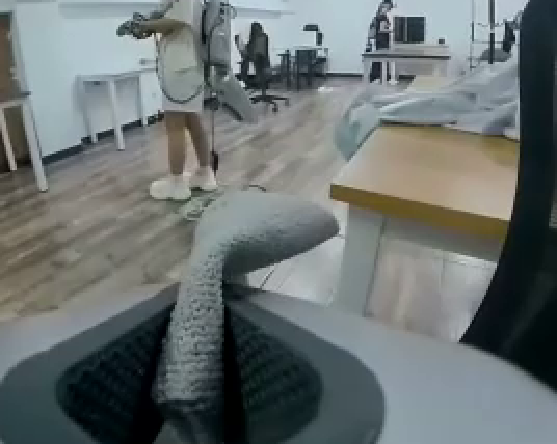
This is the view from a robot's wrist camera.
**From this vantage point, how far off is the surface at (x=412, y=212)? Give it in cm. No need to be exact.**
I'd say 38 centimeters.

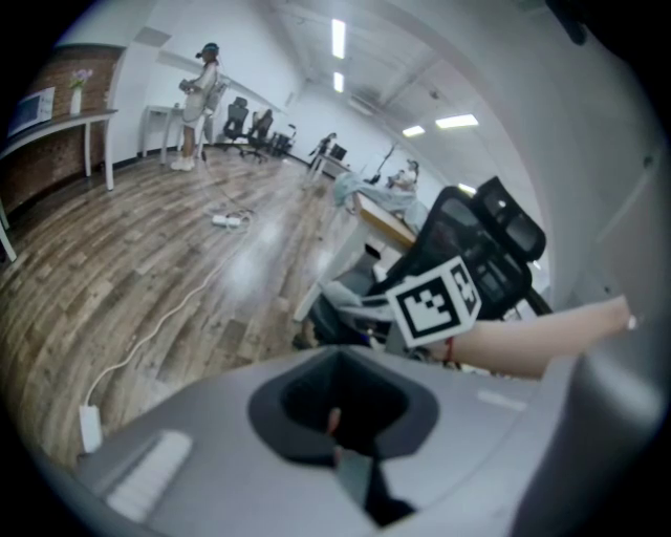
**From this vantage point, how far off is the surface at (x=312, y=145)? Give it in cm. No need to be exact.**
I'd say 453 centimeters.

